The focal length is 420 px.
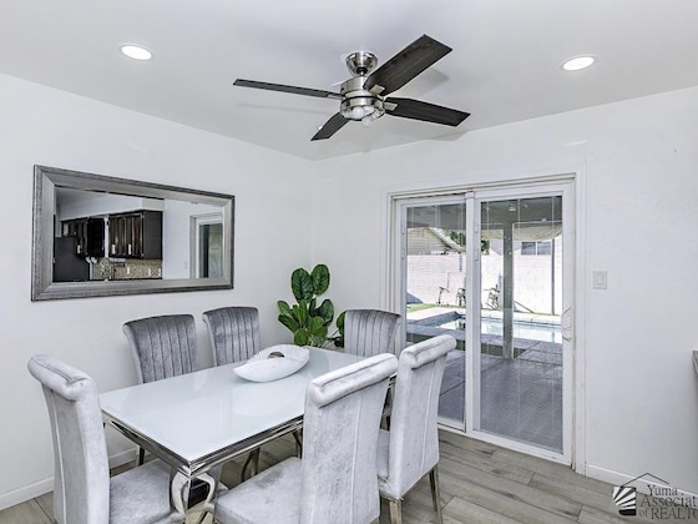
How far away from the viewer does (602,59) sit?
217cm

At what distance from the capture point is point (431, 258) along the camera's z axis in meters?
3.69

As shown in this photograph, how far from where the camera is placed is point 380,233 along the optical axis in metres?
3.87

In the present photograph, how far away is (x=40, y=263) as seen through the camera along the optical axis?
94.1 inches

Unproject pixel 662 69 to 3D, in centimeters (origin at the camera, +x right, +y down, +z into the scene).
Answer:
(166, -102, 229)

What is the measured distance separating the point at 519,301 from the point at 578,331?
0.47 meters

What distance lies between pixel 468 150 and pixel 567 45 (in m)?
1.34

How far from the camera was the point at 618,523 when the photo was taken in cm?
233

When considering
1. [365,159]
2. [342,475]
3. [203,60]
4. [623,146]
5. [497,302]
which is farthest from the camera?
[365,159]

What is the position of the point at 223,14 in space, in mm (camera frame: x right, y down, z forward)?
(-529, -1043, 1739)

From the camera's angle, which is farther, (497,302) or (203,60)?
(497,302)

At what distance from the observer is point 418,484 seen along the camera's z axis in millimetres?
2674

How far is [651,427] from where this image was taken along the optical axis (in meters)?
2.64

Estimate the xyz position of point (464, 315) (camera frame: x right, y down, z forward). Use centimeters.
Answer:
(95, 44, 349)

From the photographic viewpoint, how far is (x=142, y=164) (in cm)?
291

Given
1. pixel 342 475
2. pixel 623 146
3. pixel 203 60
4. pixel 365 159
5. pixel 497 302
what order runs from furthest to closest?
pixel 365 159 > pixel 497 302 > pixel 623 146 > pixel 203 60 > pixel 342 475

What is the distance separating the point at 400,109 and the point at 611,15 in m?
0.92

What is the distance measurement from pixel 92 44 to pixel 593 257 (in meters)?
3.15

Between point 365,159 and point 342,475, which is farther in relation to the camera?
point 365,159

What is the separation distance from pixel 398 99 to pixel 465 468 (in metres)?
2.43

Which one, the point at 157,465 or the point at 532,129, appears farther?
the point at 532,129

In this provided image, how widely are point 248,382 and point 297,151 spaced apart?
2436 mm

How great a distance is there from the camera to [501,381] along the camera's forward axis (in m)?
3.34
